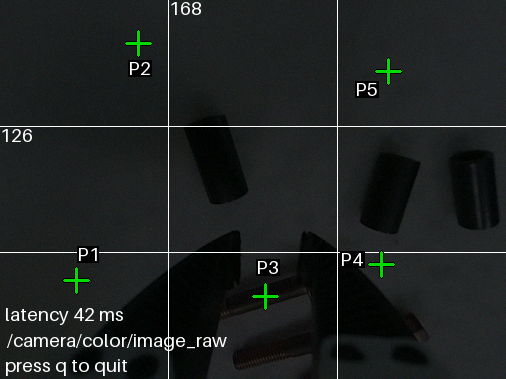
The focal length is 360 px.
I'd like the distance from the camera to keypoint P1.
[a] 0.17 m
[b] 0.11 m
a
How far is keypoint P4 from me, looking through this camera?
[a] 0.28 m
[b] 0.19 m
b
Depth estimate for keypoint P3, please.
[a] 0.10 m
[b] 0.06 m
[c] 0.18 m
c
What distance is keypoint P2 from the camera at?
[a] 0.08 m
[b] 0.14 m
b
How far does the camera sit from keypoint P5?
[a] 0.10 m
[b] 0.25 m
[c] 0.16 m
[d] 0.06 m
c
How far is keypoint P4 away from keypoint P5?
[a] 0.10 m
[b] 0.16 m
a
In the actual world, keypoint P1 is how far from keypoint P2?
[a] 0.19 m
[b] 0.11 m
b
